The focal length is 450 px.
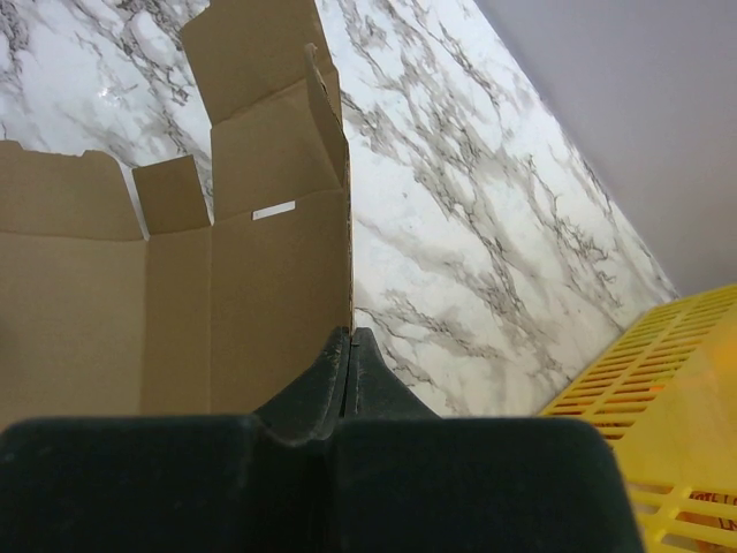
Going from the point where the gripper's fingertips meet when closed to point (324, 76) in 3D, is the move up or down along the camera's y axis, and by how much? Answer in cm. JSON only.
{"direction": "up", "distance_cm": 10.8}

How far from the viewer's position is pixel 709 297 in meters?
0.439

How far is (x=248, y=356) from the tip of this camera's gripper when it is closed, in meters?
0.094

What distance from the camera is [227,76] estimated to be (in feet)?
0.760

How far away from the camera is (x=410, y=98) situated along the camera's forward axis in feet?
1.352

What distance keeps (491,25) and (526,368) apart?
1.226ft

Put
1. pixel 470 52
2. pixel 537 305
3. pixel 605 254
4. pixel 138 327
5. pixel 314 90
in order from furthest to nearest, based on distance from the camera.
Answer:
pixel 605 254, pixel 470 52, pixel 537 305, pixel 138 327, pixel 314 90

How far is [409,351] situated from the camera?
13.88 inches

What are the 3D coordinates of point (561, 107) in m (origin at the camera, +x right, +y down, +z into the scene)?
(0.221, -0.199, 0.522)

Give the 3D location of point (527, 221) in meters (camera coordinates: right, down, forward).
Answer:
(0.158, -0.058, 0.456)

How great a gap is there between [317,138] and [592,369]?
1.166ft

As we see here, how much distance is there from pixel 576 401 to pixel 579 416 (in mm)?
36

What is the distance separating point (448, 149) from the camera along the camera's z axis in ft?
1.385

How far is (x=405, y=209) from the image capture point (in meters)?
0.381

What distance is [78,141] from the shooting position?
0.269 m

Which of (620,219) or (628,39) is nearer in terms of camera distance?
(628,39)

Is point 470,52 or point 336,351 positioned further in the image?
point 470,52

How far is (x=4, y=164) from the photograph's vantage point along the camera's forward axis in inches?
9.13

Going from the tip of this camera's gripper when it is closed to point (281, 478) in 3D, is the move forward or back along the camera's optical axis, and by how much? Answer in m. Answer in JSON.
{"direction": "back", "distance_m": 0.104}

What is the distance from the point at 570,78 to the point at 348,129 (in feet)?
0.947

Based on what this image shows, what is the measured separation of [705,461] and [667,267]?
1.357ft

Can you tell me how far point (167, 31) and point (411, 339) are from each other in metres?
0.283

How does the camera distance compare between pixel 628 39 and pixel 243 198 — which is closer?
pixel 243 198

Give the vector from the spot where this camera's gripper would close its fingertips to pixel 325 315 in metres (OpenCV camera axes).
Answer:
(-0.014, -0.004, 0.049)

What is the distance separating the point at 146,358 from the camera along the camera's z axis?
0.838ft

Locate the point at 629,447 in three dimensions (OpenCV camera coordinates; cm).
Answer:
(15.6, 10.2, 27.1)

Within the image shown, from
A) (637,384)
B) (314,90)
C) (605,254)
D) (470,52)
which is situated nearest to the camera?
(314,90)
